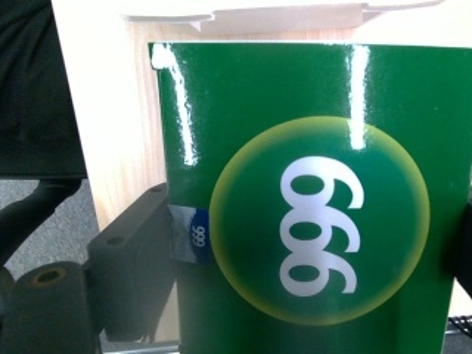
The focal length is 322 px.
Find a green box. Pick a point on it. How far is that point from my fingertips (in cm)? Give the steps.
Where the fingertips would meet: pixel (307, 195), depth ≈ 11.2 cm
Green box: pixel (324, 214), depth ≈ 7.7 cm
Forward = object depth - fingertip depth = 7.7 - 11.2 = -3.5 cm
Right of the fingertips ≈ 0.1 cm
Down from the fingertips ≈ 0.2 cm
Total distance = √(forward² + right² + down²) = √((-3.5)² + 0.1² + 0.2²) = 3.5 cm
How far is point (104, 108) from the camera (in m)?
0.272
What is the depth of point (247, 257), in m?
0.080
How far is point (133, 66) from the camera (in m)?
0.265
